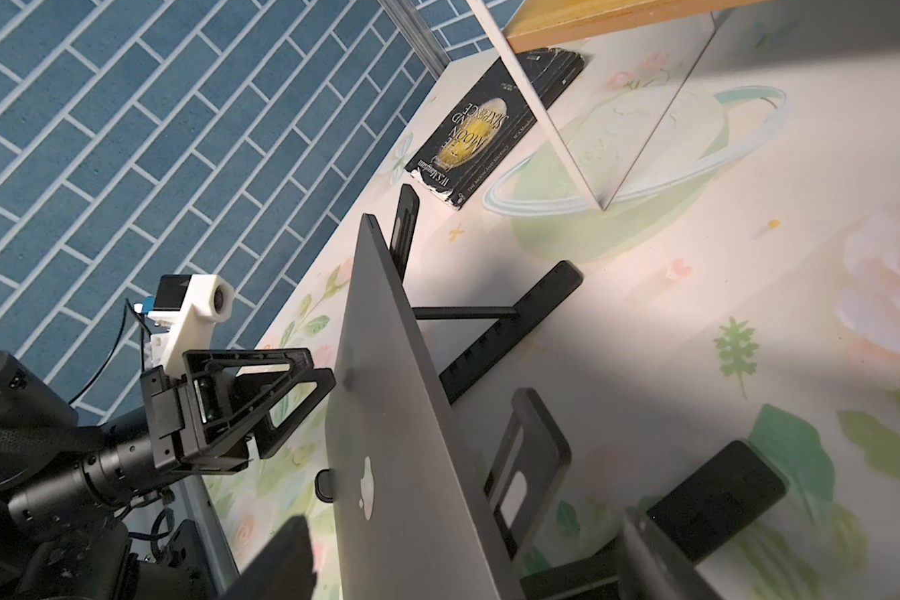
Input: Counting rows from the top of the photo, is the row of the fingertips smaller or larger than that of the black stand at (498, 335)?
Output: larger
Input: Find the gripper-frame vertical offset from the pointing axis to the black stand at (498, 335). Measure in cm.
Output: down 12.6
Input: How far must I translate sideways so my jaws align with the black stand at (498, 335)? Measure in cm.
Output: right 3.6
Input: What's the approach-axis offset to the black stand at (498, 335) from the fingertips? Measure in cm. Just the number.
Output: 25.6
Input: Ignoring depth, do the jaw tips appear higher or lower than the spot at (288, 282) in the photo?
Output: lower
